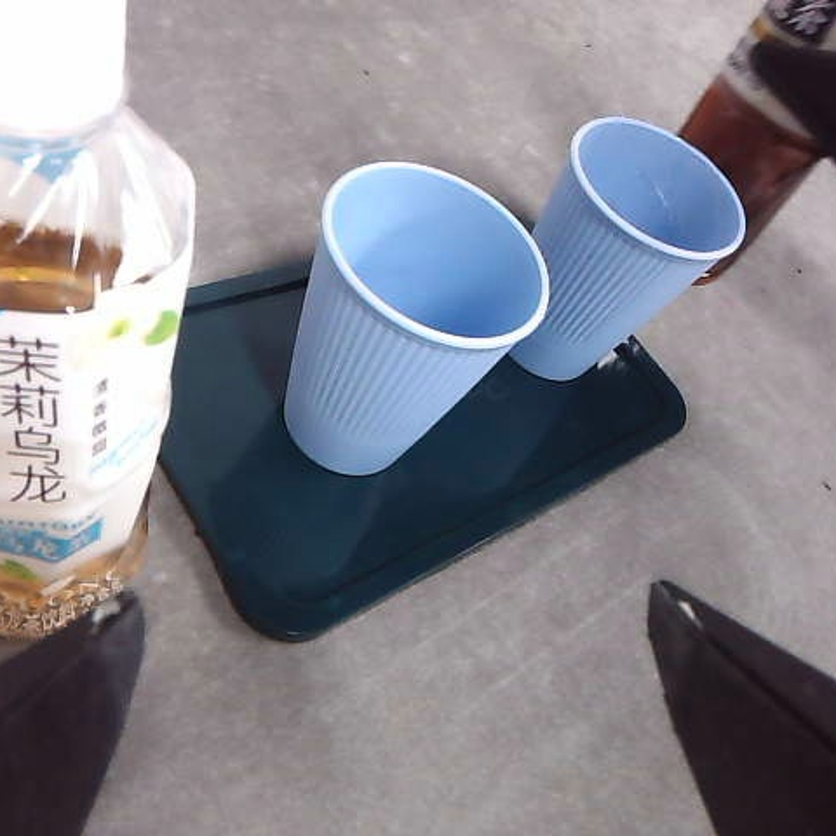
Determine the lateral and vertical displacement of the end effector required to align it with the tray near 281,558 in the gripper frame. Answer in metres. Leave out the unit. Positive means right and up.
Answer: [-0.046, -0.087]
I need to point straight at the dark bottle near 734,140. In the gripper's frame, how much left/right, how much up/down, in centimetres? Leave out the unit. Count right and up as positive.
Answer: [16.1, 6.3]
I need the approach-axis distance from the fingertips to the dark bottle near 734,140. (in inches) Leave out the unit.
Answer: 11.9
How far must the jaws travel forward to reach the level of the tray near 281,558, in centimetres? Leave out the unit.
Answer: 16.3
